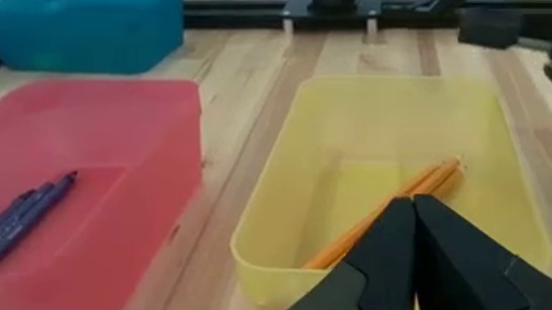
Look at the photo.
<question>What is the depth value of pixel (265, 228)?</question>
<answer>It's roughly 251mm from the lens.</answer>
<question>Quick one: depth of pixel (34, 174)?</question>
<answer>That's 383mm.</answer>
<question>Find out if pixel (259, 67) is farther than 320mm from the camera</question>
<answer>yes</answer>
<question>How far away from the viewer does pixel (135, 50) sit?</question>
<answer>566mm or so.</answer>
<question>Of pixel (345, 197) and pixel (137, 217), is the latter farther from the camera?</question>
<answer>no</answer>
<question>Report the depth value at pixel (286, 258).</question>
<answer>Roughly 280mm from the viewpoint.</answer>
